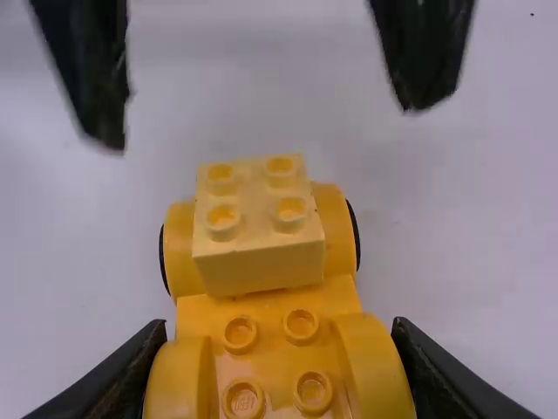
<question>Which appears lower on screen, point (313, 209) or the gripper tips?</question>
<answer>The gripper tips</answer>
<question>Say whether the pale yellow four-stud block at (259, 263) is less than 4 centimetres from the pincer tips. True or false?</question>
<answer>True</answer>
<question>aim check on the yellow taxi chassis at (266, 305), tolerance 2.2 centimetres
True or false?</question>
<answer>True</answer>
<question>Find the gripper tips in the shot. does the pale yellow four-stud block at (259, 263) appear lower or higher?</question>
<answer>Higher</answer>
